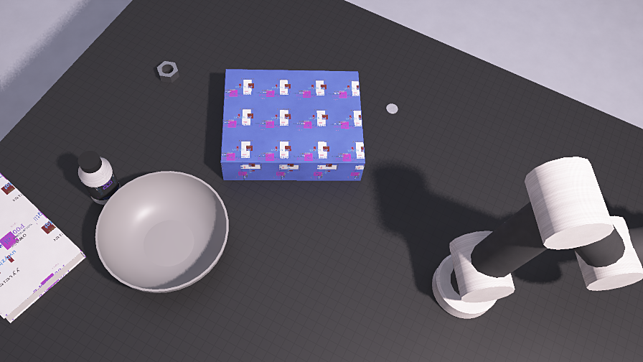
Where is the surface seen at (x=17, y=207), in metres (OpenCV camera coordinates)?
(-0.452, 0.040, 0.892)

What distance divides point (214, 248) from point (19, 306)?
275mm

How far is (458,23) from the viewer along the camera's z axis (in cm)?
219.2

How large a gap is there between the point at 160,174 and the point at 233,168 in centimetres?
11.0

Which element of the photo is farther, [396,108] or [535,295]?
[396,108]

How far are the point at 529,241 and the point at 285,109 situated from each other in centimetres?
44.4

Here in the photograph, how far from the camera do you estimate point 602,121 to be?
1.072m

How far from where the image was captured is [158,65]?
106.1 centimetres

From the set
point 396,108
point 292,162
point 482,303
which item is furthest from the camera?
point 396,108

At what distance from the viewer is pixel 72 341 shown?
2.725ft

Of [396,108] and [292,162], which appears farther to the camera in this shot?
[396,108]

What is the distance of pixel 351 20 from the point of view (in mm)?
1142

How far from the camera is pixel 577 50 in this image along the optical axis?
2.171 metres

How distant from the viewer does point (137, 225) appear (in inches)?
35.76

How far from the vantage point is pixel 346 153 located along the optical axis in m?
0.934

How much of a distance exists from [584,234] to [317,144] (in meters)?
0.430

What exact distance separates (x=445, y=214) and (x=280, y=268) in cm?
27.8

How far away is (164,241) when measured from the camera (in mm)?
904

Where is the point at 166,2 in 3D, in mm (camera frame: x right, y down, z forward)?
(-291, -336, 1131)

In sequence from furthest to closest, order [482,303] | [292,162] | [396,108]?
[396,108] → [292,162] → [482,303]

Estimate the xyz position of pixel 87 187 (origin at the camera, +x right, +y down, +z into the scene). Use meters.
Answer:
(-0.345, 0.009, 0.883)

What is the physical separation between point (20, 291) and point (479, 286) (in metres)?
0.627

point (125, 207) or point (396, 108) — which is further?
point (396, 108)
